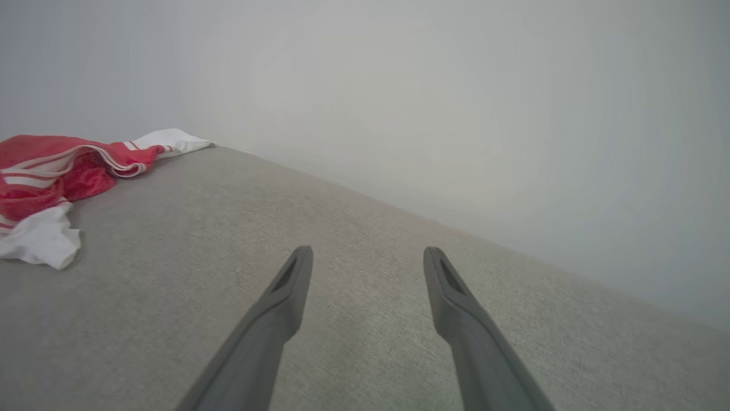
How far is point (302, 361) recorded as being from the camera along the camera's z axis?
17.1cm

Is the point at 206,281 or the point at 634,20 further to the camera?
the point at 634,20

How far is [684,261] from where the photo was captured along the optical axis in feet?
1.092

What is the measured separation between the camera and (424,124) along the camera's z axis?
1.447ft

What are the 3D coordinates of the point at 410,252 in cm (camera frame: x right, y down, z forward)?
(4.3, 4.3, 26.7)

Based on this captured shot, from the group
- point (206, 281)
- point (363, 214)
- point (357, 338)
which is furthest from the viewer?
point (363, 214)

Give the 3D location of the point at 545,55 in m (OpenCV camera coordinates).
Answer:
(0.212, -0.177, 0.325)

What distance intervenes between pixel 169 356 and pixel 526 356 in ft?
0.739

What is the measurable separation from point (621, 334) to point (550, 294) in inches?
2.08

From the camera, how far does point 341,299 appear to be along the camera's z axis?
0.211m

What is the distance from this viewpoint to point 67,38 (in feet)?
2.001

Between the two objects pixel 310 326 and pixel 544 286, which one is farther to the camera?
pixel 544 286

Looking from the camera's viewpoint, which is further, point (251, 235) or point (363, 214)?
point (363, 214)

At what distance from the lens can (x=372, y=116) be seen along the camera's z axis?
1.586 feet

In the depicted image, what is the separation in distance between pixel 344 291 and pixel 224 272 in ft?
0.324

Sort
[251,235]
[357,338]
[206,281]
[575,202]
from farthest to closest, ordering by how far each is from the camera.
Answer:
[575,202] → [251,235] → [206,281] → [357,338]

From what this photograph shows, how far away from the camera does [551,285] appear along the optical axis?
0.249 metres

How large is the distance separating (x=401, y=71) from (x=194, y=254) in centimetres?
36.6

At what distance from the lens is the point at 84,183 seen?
0.315 meters

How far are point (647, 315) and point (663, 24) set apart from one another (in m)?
0.281

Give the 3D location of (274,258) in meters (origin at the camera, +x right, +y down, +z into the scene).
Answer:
(-0.078, 0.045, 0.243)

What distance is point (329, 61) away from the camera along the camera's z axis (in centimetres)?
48.3

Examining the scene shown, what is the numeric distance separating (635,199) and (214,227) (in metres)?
0.484
